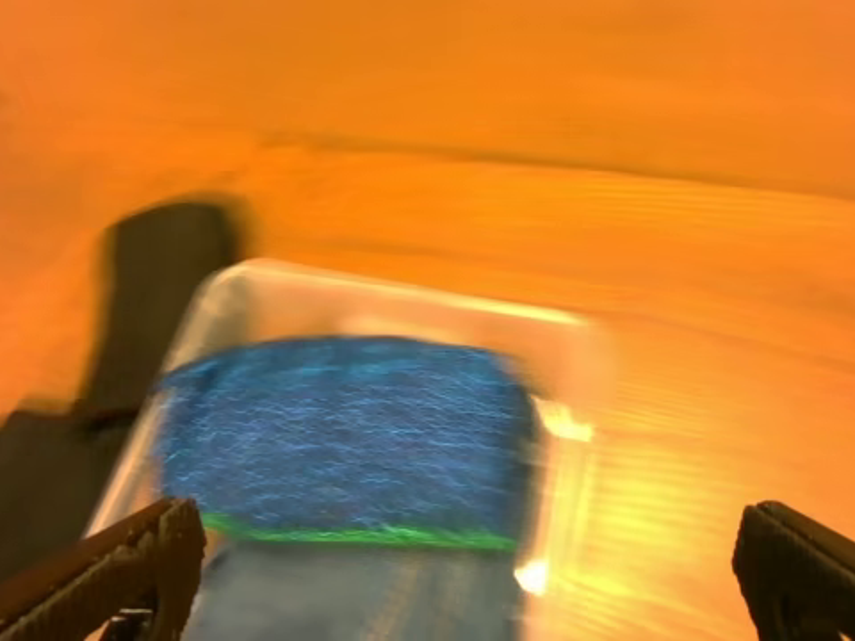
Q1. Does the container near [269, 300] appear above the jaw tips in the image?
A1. Yes.

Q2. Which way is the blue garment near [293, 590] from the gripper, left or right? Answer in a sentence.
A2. Relative to the end effector, the blue garment near [293, 590] falls on the left.

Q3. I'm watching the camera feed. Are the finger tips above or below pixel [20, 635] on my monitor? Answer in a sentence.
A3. The finger tips appear above pixel [20, 635] in the photo.

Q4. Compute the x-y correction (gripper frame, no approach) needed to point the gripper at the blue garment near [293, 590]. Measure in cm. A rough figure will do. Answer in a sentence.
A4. To center the blue garment near [293, 590] on the tool axis, the gripper moves 12 centimetres left and 25 centimetres down.

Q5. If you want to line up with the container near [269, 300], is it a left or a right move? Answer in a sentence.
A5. With respect to the fingers, the container near [269, 300] is located on the left.

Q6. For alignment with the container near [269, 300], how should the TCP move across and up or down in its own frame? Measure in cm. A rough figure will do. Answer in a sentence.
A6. The sideways and vertical offset from the gripper's axis to the container near [269, 300] is 15 centimetres left and 9 centimetres down.

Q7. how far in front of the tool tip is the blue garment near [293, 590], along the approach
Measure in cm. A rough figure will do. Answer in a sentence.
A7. Counting only the direction the gripper points, the blue garment near [293, 590] is ahead of the jaw tips by 20 centimetres.

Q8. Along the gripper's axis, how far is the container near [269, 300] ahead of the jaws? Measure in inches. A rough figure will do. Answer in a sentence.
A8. Ignoring sideways offset, the container near [269, 300] is ahead of the fingertips along the gripper's pointing direction by 13 inches.

